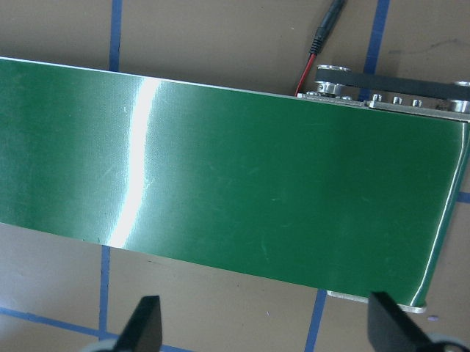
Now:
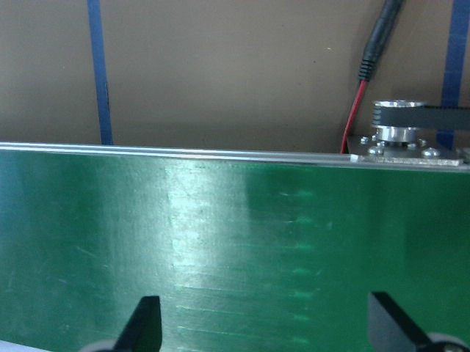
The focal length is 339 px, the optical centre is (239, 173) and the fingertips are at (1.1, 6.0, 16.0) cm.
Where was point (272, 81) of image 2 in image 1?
[250, 47]
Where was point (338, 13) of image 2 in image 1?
[301, 5]
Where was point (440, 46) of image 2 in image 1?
[366, 38]
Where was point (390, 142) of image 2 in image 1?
[325, 94]
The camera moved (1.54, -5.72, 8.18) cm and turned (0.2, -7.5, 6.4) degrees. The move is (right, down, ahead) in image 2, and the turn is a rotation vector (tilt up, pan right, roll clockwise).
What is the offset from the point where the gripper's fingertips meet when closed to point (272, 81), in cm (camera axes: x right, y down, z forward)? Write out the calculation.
Match in image 1: (250, 47)
Lens distortion: small
Without the rotation = (250, 47) rotated by (-0.2, 7.5, -6.4) degrees = (280, 44)
Parallax in y = 44 - 81 = -37 px
Pixels from centre = 44 - 173 = -129 px
Depth = (focal length * move down - pixels from centre * move ahead) / parallax = (339 * (-5.72) - (-129) * 8.18) / (-37) = (-1939.08 - (-1055.22)) / (-37) = -883.86 / (-37) = 23.9 cm
Right of the camera = (x - centre x) * depth / focal length = (272 - 239) * 23.9 / 339 = 2.3 cm
Down from the camera = (y - centre y) * depth / focal length = (81 - 173) * 23.9 / 339 = -6.5 cm
From the fingertips = (right, down, depth) - fingertips = (2.3, -6.5, 23.9) - (1.1, 6.0, 16.0) = (1.2, -12.5, 7.9) cm
Would closing now pinch that exact spot? no
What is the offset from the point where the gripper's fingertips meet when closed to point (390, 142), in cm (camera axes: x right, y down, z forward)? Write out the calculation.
Match in image 1: (325, 94)
Lens distortion: small
Without the rotation = (325, 94) rotated by (-0.2, 7.5, -6.4) degrees = (364, 80)
Parallax in y = 80 - 142 = -62 px
Pixels from centre = 80 - 173 = -93 px
Depth = (focal length * move down - pixels from centre * move ahead) / parallax = (339 * (-5.72) - (-93) * 8.18) / (-62) = (-1939.08 - (-760.74)) / (-62) = -1178.34 / (-62) = 19.0 cm
Right of the camera = (x - centre x) * depth / focal length = (390 - 239) * 19.0 / 339 = 8.5 cm
Down from the camera = (y - centre y) * depth / focal length = (142 - 173) * 19.0 / 339 = -1.7 cm
From the fingertips = (right, down, depth) - fingertips = (8.5, -1.7, 19.0) - (1.1, 6.0, 16.0) = (7.4, -7.7, 3.0) cm
Would closing now pinch that exact spot? no
